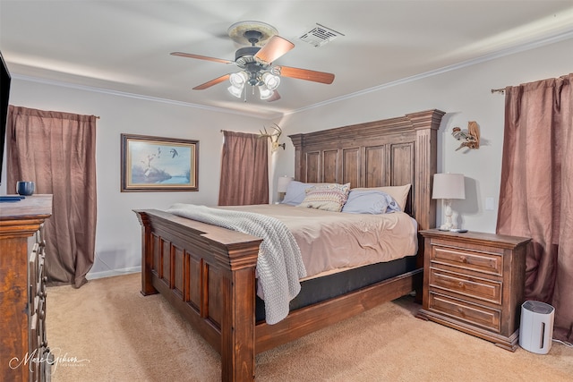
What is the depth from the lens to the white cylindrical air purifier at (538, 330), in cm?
227.9
